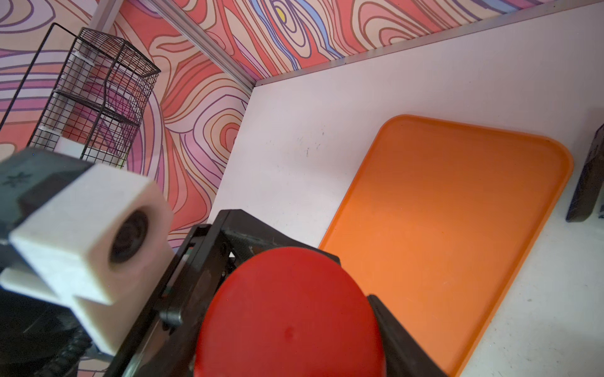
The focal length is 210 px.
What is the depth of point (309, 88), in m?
0.551
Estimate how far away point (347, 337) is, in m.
0.066
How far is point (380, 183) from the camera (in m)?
0.362
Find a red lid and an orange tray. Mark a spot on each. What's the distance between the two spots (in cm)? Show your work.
Red lid: pixel (261, 339), depth: about 6.5 cm
Orange tray: pixel (451, 197), depth: about 29.4 cm
Offset across the image: about 23.5 cm
Depth offset = 29.4 - 6.5 = 22.9 cm
Distance = sqrt(offset across the image^2 + depth offset^2) = sqrt(23.5^2 + 22.9^2) = 32.8 cm
